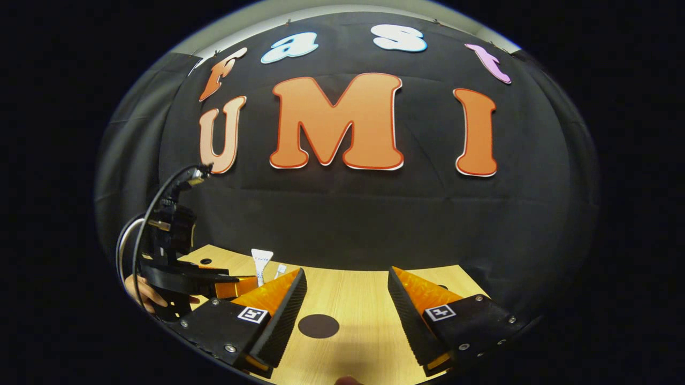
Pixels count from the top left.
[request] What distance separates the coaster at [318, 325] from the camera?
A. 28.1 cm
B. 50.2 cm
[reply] A
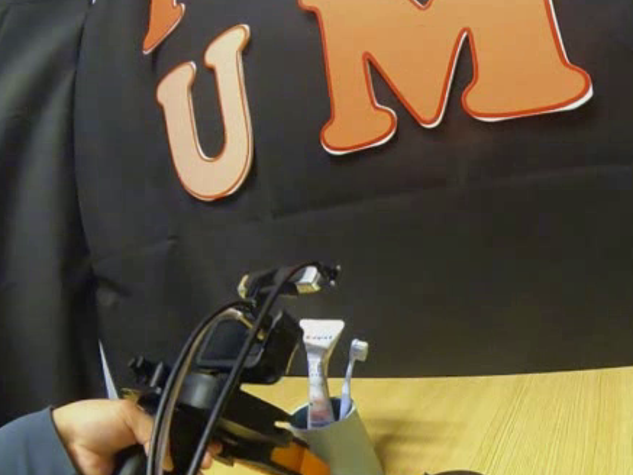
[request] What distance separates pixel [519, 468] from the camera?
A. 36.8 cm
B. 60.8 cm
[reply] A
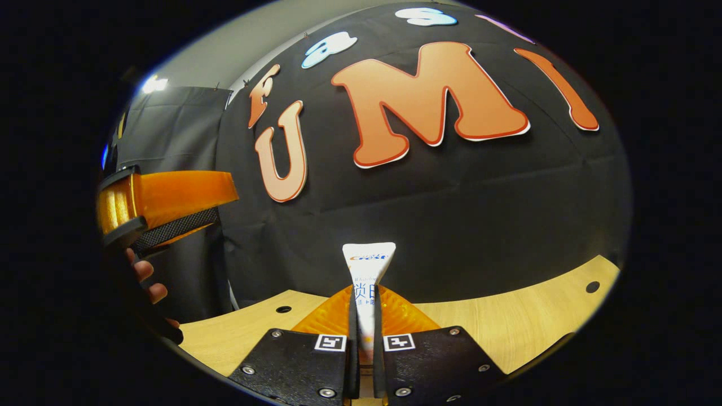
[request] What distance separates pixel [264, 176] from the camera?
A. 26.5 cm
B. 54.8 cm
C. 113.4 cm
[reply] B
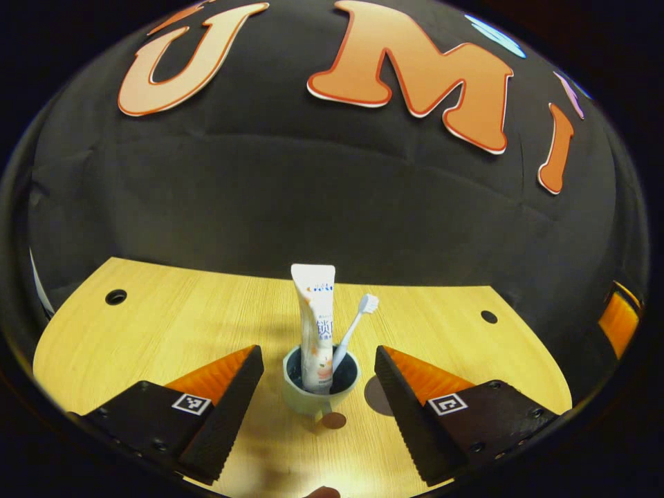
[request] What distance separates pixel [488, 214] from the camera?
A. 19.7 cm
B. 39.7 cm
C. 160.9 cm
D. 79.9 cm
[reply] B
